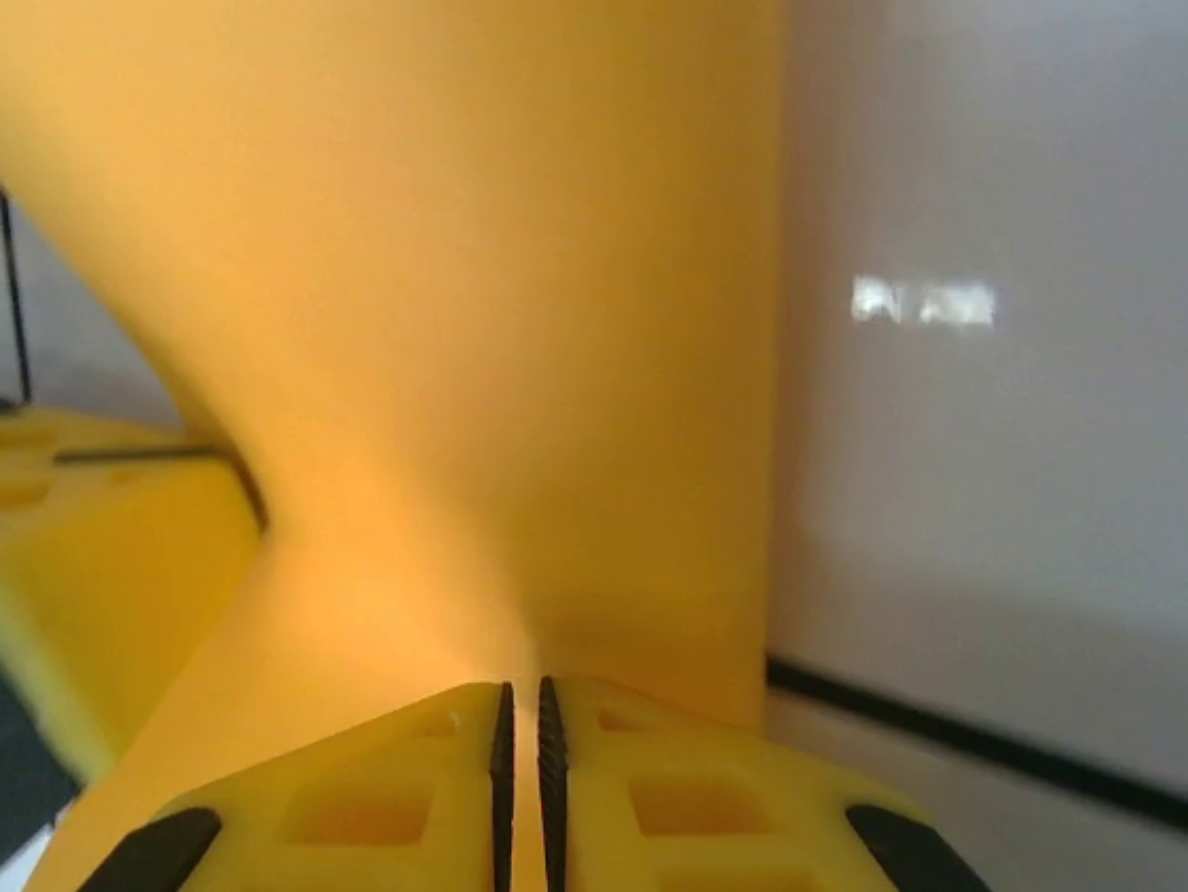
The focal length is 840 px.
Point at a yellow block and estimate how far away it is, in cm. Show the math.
Pixel: (91, 597)
Edges: (5, 673), (248, 508)
Apparent size = √((248 - 5)² + (673 - 508)²) = 294 px
Physical size ≈ 3.7 cm
Depth = focal length × physical size / apparent size = 840 × 3.7 / 294 = 10.6 cm
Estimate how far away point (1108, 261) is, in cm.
6.1
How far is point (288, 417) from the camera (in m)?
0.111
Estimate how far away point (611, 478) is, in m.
0.084
